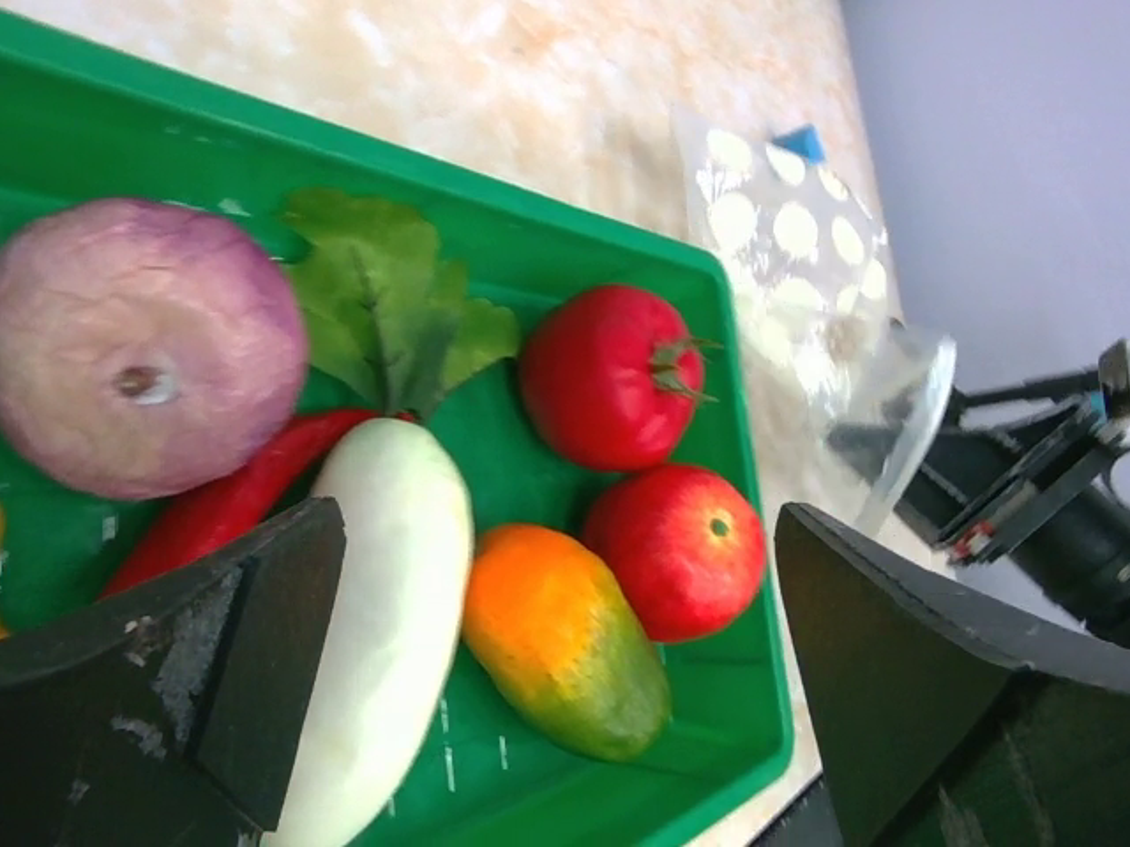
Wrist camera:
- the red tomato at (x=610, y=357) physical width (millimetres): 78
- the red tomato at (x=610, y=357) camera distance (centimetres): 29.6
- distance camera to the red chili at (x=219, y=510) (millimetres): 212
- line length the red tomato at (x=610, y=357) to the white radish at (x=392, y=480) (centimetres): 10.7
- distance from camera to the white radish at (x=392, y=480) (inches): 8.9
